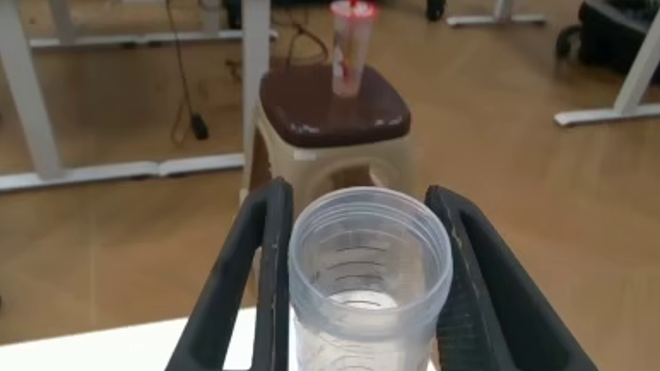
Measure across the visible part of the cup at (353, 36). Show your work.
Actual size ≈ 18.3 cm
Edges: (353, 2), (353, 96)
Size in pixels = 96 - 2 = 94 px
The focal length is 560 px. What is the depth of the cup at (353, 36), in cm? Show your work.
Distance from the camera = focal length × actual size / size in pixels = 560 × 18.3 / 94 = 109.0 cm
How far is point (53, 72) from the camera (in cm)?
209.2
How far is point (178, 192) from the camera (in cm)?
162.7
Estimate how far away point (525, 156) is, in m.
1.91
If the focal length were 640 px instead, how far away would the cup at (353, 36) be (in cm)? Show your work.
Distance from the camera = focal length × actual size / size in pixels = 640 × 18.3 / 94 = 124.6 cm
